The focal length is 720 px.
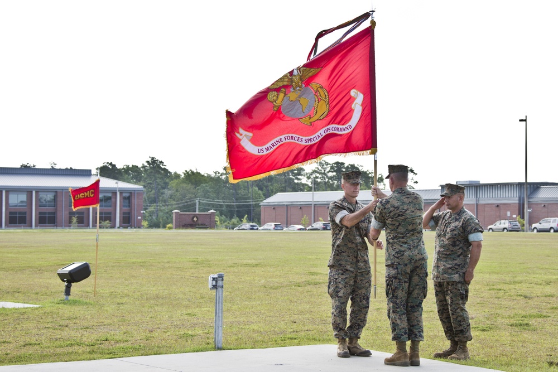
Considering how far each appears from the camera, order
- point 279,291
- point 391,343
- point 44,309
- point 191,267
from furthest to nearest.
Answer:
point 191,267 → point 279,291 → point 44,309 → point 391,343

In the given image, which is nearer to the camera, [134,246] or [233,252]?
[233,252]

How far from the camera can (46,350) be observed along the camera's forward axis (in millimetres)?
9828

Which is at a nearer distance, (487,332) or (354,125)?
(354,125)

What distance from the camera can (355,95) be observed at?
31.6 feet

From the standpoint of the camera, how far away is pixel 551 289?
18.3m

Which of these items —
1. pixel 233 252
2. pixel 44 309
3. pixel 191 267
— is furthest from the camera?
pixel 233 252

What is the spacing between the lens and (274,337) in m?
11.0

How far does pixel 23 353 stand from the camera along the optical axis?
9.60 m

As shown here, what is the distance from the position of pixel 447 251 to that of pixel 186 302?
8.10 metres

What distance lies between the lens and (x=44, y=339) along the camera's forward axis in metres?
10.7

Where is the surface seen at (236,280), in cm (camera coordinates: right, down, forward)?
(-124, 275, 2088)

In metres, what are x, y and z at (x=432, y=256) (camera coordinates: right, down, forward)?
(6.61, 3.03, 30.89)

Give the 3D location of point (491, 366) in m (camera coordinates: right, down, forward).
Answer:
(2.56, 2.17, 8.64)

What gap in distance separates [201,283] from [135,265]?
750 centimetres

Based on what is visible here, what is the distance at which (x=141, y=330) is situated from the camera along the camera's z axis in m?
11.7

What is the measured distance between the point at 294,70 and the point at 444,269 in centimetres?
341

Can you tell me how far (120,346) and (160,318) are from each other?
120 inches

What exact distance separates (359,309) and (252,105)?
129 inches

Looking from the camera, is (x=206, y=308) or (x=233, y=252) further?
(x=233, y=252)

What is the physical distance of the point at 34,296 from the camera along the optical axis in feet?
54.8

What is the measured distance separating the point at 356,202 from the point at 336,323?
60.1 inches

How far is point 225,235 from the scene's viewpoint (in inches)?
2781
